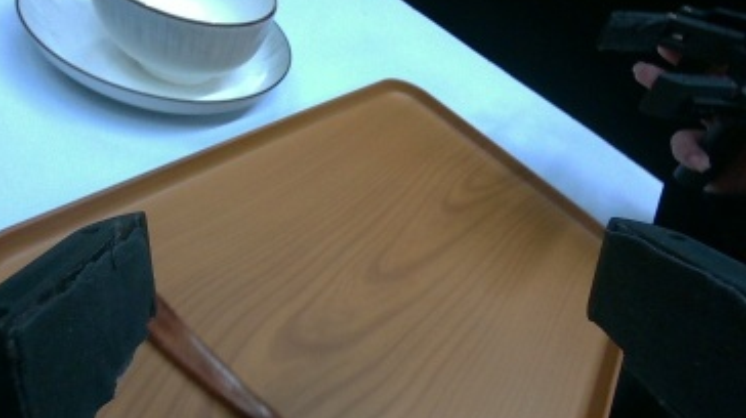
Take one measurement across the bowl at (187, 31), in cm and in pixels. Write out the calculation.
Physical size ≈ 9.7 cm
Edge pixels: (105, 26), (269, 26)
Apparent size = 269 - 105 = 164 px
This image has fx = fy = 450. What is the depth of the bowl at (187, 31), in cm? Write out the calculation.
Depth = focal length × physical size / apparent size = 450 × 9.7 / 164 = 26.6 cm
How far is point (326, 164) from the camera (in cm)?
31.4
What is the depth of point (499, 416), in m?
0.227
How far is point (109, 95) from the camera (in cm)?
26.1
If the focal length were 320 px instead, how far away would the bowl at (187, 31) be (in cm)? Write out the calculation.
Depth = focal length × physical size / apparent size = 320 × 9.7 / 164 = 18.9 cm
